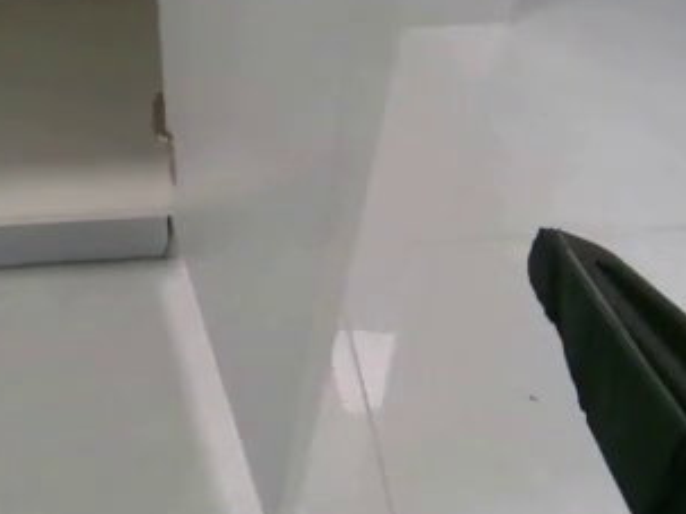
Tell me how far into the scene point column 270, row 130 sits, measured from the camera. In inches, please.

15.1 inches

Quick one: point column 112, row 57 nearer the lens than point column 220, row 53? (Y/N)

N

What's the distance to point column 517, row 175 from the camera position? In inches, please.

42.1 inches

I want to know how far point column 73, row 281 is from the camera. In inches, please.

33.5 inches

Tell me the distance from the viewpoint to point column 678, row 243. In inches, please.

40.6 inches

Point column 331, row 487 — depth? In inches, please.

29.2 inches

